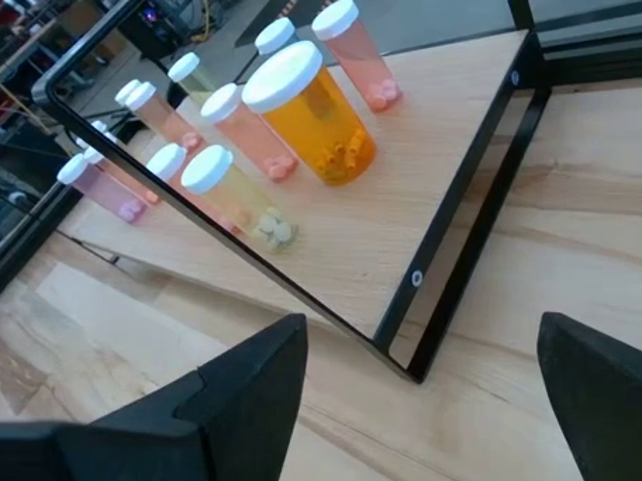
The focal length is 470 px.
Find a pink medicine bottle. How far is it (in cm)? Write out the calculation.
Position in the image: (228, 114)
Edges: (213, 94), (291, 173)
Size in the image = sqrt((291 - 213)^2 + (173 - 94)^2) = 111 px
Physical size ≈ 5.7 cm
Depth = focal length * physical size / size in the image = 470 * 5.7 / 111 = 24.1 cm
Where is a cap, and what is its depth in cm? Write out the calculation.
Position in the image: (285, 75)
Edges: (251, 108), (315, 45)
Size in the image = sqrt((315 - 251)^2 + (108 - 45)^2) = 90 px
Physical size ≈ 4.0 cm
Depth = focal length * physical size / size in the image = 470 * 4.0 / 90 = 20.9 cm
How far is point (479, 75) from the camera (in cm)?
22.8
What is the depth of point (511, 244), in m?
0.24
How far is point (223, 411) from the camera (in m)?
0.07
